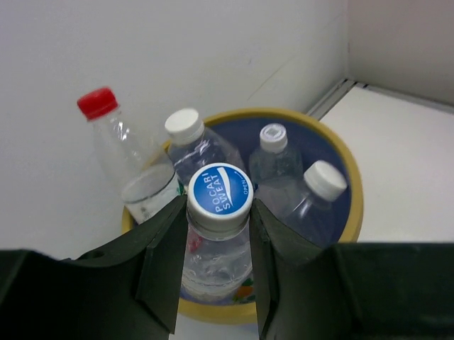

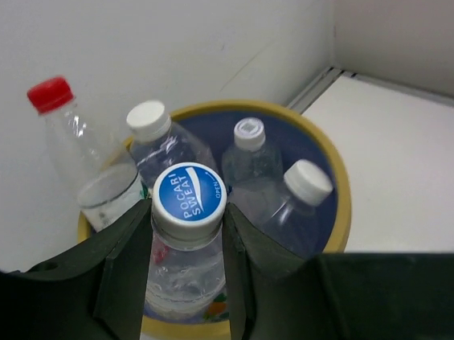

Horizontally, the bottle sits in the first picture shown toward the left.
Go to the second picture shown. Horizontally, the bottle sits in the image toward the left.
